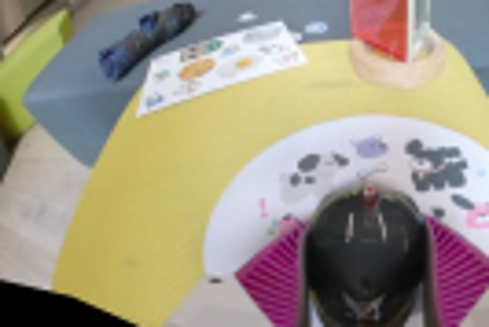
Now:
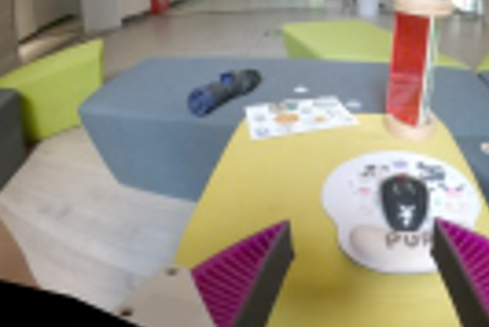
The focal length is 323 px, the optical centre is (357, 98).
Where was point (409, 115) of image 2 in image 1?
[392, 40]
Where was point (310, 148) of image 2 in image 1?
[214, 123]
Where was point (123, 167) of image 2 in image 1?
[79, 150]
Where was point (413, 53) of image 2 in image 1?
out of view
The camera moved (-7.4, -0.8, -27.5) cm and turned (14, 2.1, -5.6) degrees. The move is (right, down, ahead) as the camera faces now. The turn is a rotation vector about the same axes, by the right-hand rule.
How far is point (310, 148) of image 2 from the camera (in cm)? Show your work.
Same point in image 1: (214, 123)
Lens distortion: too large to triangulate
Estimated depth ≈ 54.6 cm
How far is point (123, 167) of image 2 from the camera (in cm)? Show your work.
Same point in image 1: (79, 150)
Lens distortion: too large to triangulate
Estimated depth ≈ 87.2 cm
